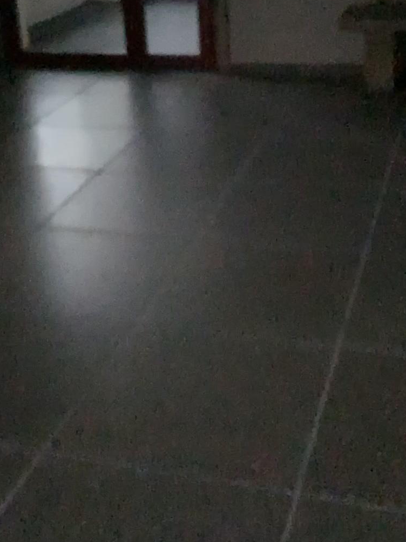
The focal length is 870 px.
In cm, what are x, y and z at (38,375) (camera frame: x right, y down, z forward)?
(-50, 31, 268)

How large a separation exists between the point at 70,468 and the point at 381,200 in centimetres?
199

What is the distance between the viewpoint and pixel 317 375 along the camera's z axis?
8.53 ft

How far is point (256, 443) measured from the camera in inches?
91.7

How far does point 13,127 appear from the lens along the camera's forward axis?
487cm

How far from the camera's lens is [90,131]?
4.71 m

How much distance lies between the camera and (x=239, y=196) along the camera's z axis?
3828 mm

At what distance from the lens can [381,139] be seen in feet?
14.4

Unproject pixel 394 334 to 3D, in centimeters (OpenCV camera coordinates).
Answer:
(60, 20, 278)

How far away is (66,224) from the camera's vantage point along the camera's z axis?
144 inches

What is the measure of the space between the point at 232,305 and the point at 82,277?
600 millimetres

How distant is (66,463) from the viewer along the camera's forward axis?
7.55 feet

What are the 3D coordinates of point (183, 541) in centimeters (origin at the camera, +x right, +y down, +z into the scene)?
(-5, 61, 204)

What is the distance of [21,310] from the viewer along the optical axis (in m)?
3.04
